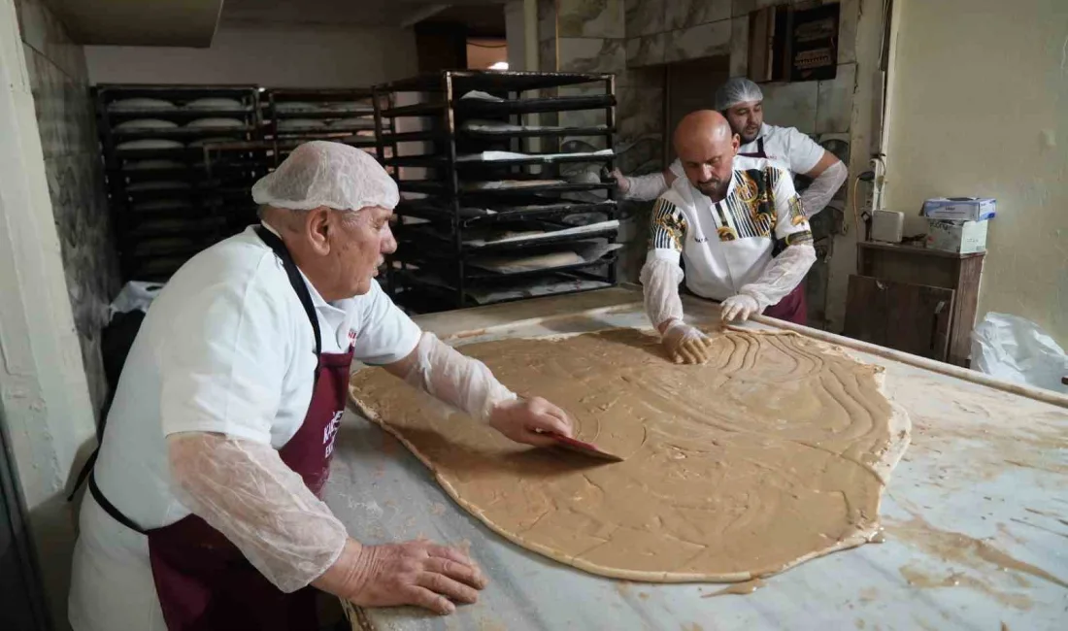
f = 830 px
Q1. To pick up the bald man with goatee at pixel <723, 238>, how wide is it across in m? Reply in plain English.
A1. 0.51 m, roughly.

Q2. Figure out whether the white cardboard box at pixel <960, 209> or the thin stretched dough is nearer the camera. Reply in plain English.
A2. Looks like the thin stretched dough.

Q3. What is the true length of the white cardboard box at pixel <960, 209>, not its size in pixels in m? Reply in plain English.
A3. My estimate is 0.26 m.

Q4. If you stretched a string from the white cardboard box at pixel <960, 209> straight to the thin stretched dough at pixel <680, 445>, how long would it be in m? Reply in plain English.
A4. They're about 1.87 m apart.

